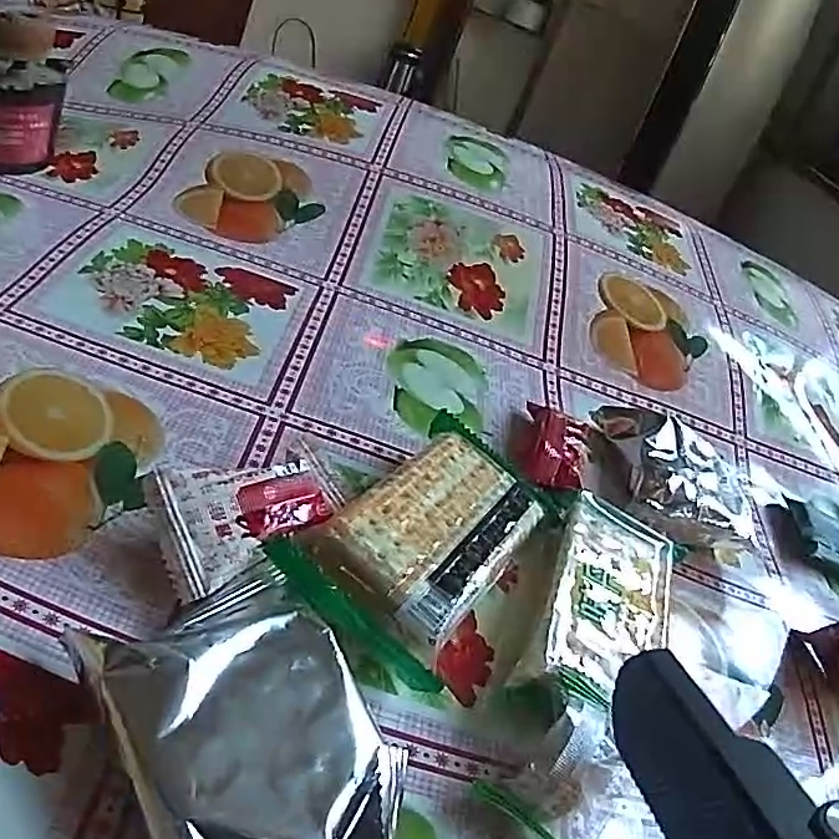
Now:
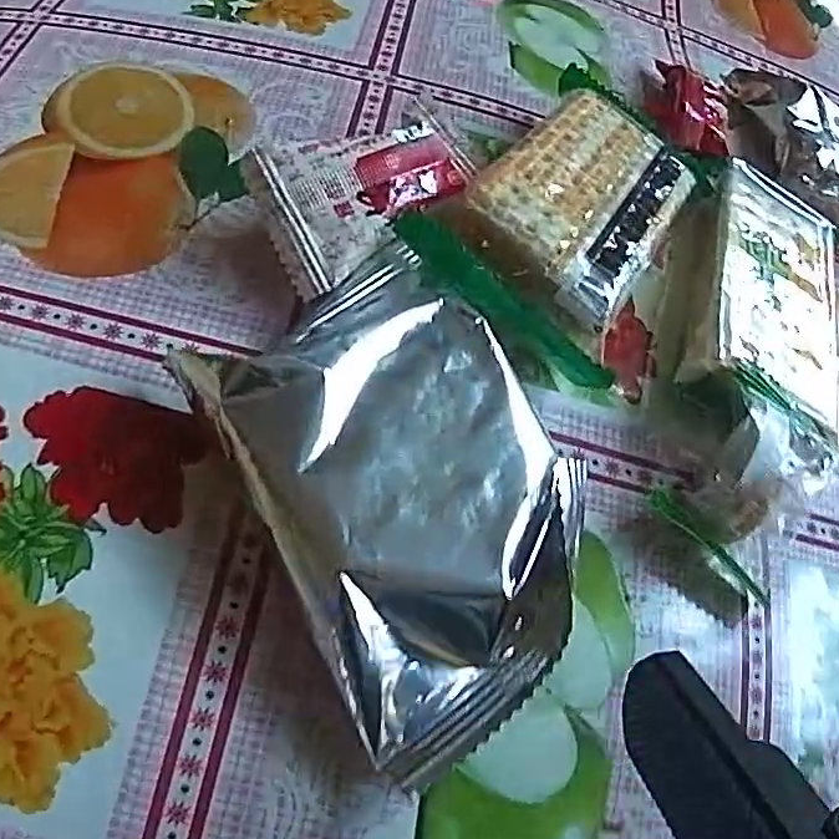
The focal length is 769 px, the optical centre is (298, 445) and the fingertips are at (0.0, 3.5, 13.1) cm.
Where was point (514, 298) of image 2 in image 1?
[360, 615]
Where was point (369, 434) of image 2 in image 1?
[221, 714]
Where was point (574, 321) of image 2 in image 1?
[412, 635]
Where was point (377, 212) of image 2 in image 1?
[252, 535]
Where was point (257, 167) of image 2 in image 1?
[156, 486]
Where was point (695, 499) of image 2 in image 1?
[514, 786]
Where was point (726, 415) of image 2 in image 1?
[547, 714]
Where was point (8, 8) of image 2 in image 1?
out of view
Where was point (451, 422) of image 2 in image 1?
[292, 711]
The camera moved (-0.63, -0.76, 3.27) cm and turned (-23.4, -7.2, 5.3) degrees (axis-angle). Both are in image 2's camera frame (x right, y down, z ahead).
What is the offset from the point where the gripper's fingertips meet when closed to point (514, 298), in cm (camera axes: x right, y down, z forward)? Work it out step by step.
Match in image 1: (360, 615)
Lens distortion: too large to triangulate
Depth by eye ≈ 17.4 cm
Right of the camera ≈ 5.1 cm
Down from the camera ≈ -3.5 cm
Offset = (right, down, depth) − fingertips = (5.1, -3.5, 17.4) − (0.0, 3.5, 13.1) = (5.1, -7.0, 4.3) cm
Between the fingers? no
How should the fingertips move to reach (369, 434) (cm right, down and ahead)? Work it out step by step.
Match in image 1: (221, 714)
Lens distortion: too large to triangulate
Depth by eye ≈ 14.3 cm
Right of the camera = (x − centre x) × depth / focal length = (369 − 298) × 14.3 / 769 = 1.3 cm
Down from the camera = (y − centre y) × depth / focal length = (434 − 445) × 14.3 / 769 = -0.2 cm
Offset = (right, down, depth) − fingertips = (1.3, -0.2, 14.3) − (0.0, 3.5, 13.1) = (1.3, -3.7, 1.2) cm
Between the fingers? no
